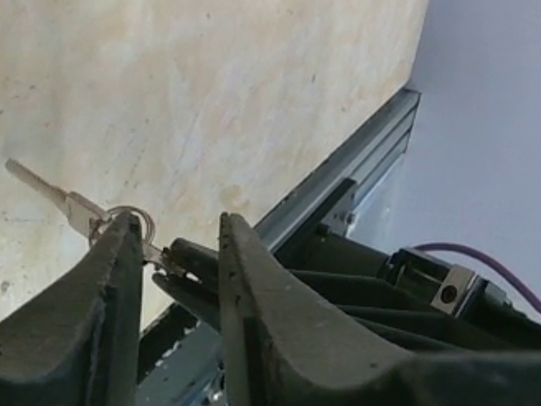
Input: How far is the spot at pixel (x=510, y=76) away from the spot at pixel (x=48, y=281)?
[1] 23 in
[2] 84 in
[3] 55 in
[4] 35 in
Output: [1] 23 in
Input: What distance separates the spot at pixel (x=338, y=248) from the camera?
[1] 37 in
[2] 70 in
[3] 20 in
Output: [3] 20 in
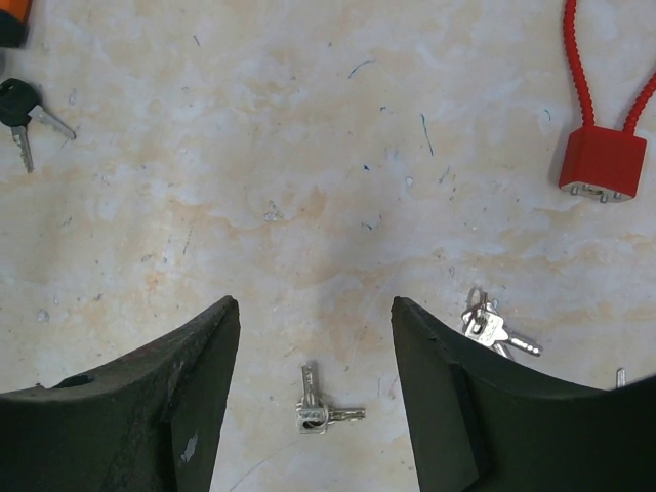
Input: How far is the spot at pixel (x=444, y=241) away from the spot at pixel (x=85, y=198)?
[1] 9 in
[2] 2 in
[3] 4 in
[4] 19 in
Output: [1] 9 in
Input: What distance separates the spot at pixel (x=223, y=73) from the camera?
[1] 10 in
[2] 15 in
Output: [1] 10 in
